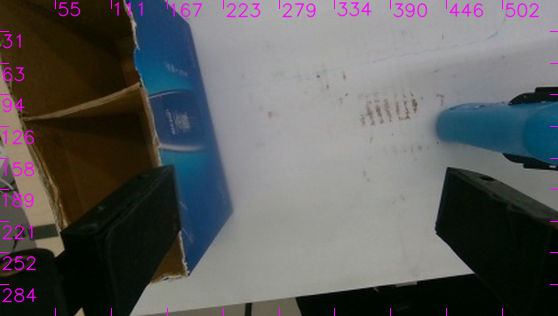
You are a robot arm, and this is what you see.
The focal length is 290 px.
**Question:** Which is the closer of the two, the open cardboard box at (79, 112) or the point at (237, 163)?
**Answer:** Should be the open cardboard box at (79, 112).

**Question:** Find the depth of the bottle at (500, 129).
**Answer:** Maybe 9.7 in.

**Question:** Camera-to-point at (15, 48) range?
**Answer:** Around 8.5 in.

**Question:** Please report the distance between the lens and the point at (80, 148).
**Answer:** I'd say 10.3 in.

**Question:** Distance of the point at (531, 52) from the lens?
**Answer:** The camera is 13.4 in from the point at (531, 52).

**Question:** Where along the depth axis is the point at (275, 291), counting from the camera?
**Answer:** Estimated at 16.0 in.

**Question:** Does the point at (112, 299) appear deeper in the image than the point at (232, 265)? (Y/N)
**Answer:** N

